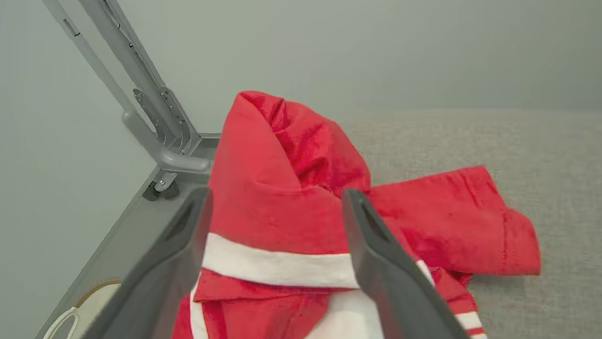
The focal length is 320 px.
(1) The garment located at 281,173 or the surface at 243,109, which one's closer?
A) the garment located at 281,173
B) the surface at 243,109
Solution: A
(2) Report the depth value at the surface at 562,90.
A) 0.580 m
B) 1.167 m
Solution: A
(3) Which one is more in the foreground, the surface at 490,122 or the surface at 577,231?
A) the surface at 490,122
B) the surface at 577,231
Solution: B
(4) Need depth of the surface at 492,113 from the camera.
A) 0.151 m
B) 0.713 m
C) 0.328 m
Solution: C
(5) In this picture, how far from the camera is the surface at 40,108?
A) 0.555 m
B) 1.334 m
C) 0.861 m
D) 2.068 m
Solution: A
